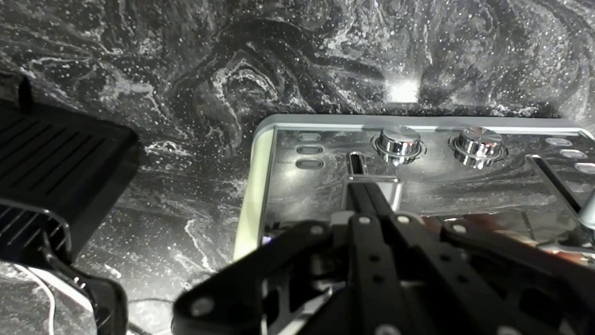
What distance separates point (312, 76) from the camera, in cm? 27.0 cm.
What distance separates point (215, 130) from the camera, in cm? 29.4 cm.
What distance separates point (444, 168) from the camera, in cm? 24.2 cm.
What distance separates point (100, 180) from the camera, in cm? 24.8 cm.
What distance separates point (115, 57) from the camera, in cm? 26.3 cm.
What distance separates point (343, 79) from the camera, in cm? 27.2 cm.
